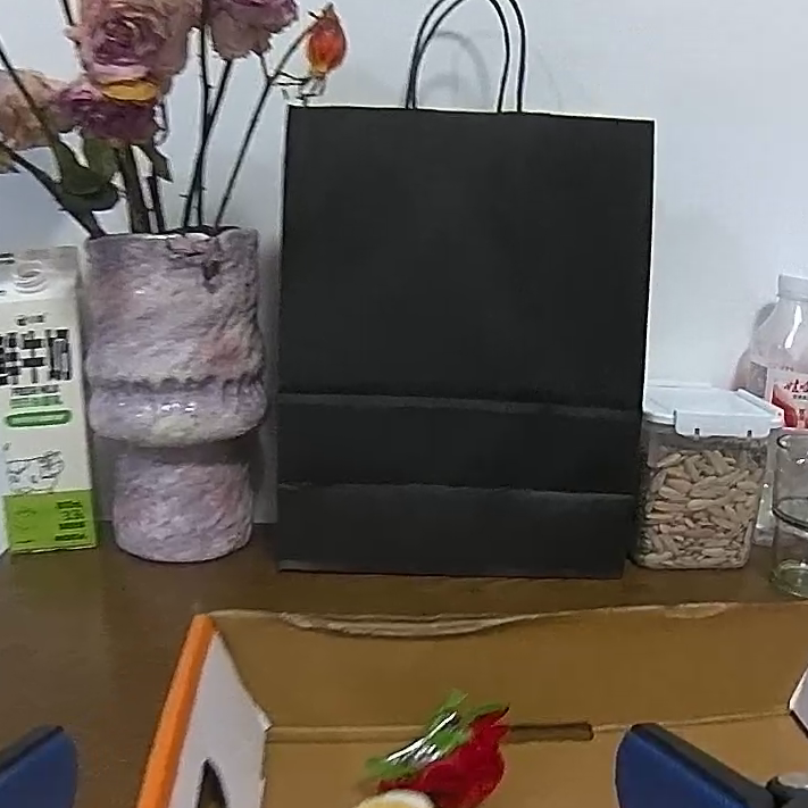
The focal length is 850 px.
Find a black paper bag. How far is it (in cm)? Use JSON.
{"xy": [465, 272], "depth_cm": 54.4}
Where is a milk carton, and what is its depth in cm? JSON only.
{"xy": [28, 307], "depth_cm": 57.5}
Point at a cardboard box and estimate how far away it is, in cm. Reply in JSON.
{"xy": [275, 707], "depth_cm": 40.4}
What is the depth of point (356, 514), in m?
0.596
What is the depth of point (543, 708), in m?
0.408
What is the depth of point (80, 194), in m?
0.522
